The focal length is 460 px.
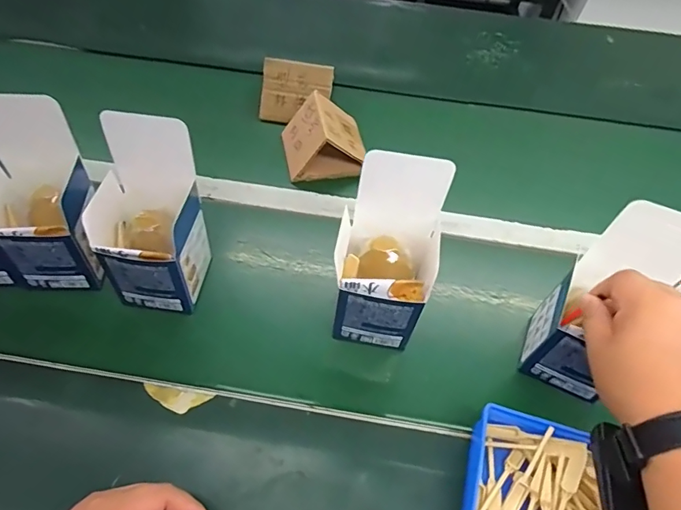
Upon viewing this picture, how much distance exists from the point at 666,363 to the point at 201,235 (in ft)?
1.363

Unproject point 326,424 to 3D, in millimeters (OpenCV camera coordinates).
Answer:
(-14, 163, 426)

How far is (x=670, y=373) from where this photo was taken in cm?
30.5

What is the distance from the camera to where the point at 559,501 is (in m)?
0.375

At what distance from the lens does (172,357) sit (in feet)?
1.598

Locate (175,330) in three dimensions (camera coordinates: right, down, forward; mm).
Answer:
(-181, 84, 489)

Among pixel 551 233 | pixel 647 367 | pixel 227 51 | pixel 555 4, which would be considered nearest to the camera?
pixel 647 367

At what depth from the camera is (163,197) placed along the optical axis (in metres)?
0.465

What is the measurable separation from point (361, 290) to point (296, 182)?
264mm

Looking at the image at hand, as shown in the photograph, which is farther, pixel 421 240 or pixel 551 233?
pixel 551 233

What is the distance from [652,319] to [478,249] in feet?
1.157

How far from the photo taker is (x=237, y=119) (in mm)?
1058

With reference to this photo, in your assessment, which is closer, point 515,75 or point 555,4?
point 515,75

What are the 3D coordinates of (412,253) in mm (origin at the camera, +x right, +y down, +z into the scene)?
(73, 0, 473)

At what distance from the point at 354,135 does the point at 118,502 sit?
20.71 inches

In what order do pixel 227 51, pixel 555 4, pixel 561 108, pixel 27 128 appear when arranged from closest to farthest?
pixel 27 128
pixel 561 108
pixel 227 51
pixel 555 4

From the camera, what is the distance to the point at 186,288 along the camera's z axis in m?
0.462

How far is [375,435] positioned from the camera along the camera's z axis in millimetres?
428

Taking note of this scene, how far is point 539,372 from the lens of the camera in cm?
47.6

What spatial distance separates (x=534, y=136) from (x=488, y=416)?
589 mm

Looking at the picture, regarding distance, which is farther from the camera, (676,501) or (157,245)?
(157,245)

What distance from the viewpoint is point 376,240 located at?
18.29 inches

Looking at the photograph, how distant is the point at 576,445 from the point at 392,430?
6.26 inches
